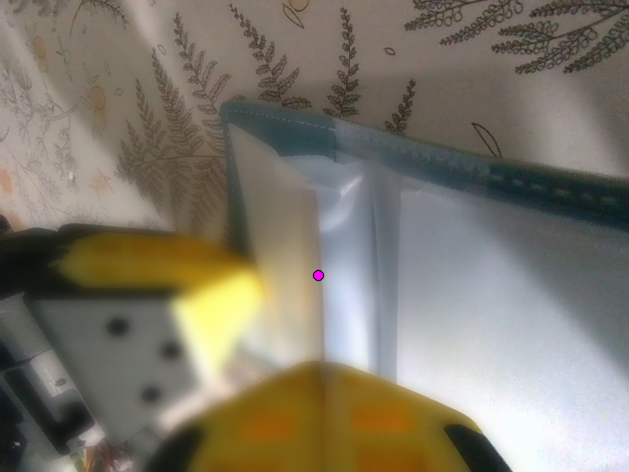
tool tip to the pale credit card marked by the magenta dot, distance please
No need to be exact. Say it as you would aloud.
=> Thirty-one millimetres
